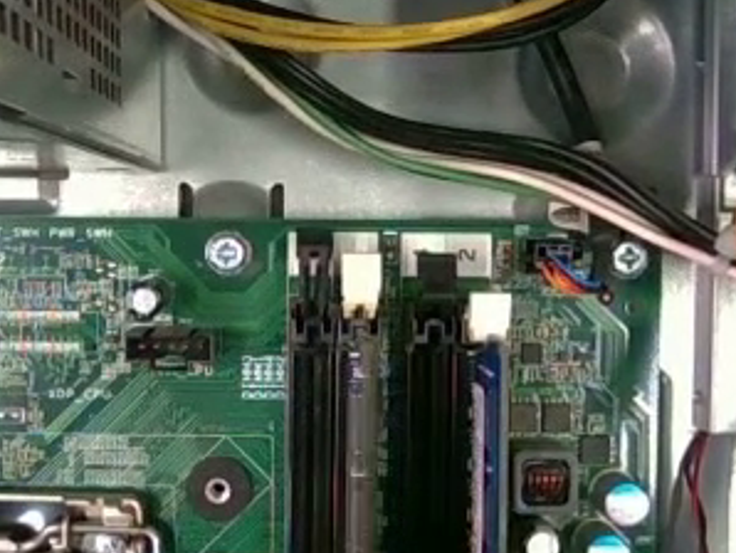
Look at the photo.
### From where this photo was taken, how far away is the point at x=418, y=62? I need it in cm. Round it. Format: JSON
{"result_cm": 18}

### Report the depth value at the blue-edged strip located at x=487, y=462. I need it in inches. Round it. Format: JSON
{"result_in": 6}

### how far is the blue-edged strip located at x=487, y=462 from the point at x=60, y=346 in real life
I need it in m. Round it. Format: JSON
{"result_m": 0.08}

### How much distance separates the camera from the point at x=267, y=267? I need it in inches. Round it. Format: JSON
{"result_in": 7}

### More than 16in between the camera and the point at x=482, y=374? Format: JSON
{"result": false}

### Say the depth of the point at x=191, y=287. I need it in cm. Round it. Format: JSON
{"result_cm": 18}

